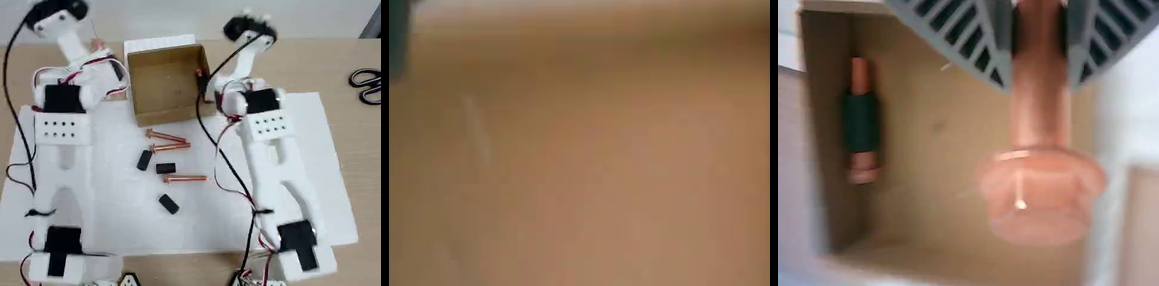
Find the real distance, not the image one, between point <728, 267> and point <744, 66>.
95 mm
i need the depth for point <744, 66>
263 mm
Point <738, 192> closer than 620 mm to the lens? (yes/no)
Yes
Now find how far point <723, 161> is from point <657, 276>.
62 mm
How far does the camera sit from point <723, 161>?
258 mm
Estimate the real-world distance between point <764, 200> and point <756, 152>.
22 mm
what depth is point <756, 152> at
254 mm
